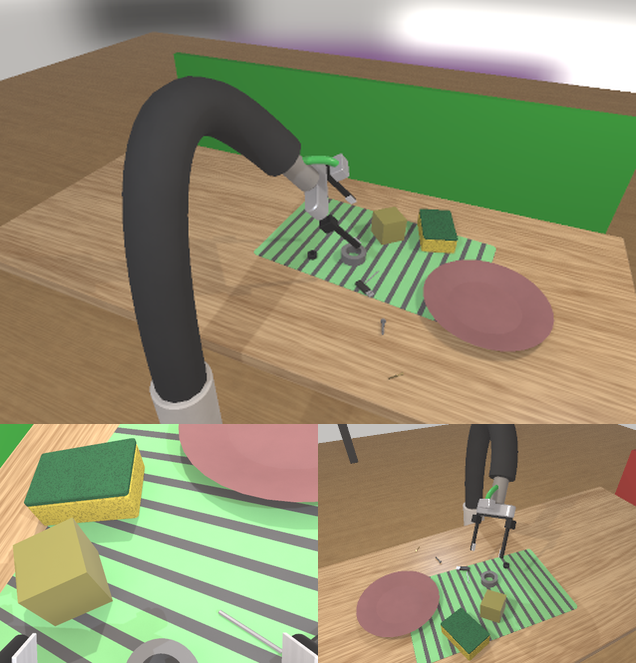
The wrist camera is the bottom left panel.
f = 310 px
To line the gripper up with the sponge at column 88, row 484, it should move 2.0 in to the left and 3.3 in up.
To aim the arm at the plate at column 255, row 445, jog it 4.2 in to the right and 4.8 in up.
The axial distance from the jaws to the plate at column 255, row 445 is 7.1 in.
The cube at column 60, row 574 sits 4.5 in from the gripper's fingertips.
